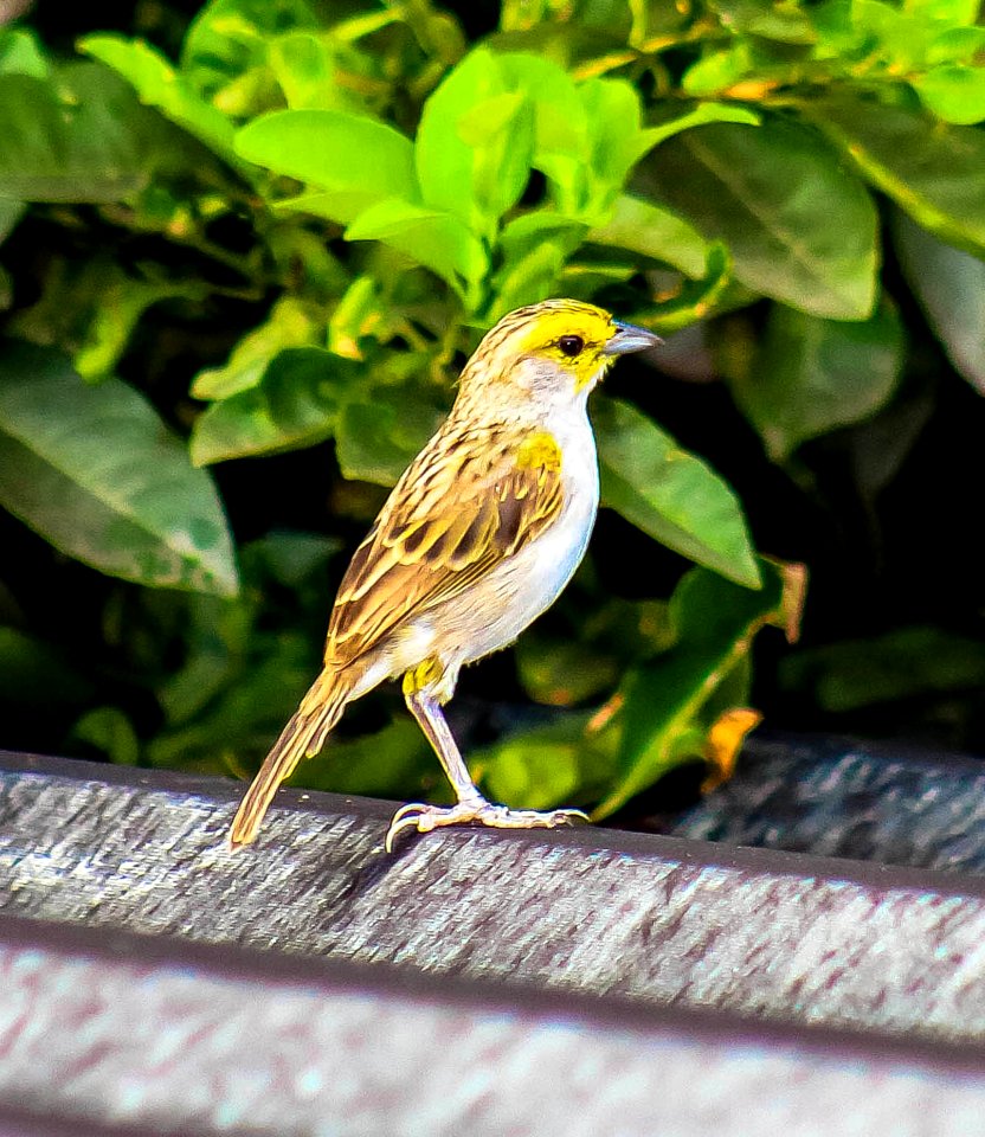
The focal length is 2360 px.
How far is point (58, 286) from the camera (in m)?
0.467
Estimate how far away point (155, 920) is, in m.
0.371
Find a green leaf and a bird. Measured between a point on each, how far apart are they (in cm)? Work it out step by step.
Green leaf: at (689, 675), depth ≈ 45.0 cm
Bird: at (464, 550), depth ≈ 41.2 cm
Offset across the image ≈ 4.9 cm
Depth offset = 45.0 - 41.2 = 3.8 cm
Distance = sqrt(offset across the image^2 + depth offset^2) = sqrt(4.9^2 + 3.8^2) = 6.2 cm
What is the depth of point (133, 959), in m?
0.335
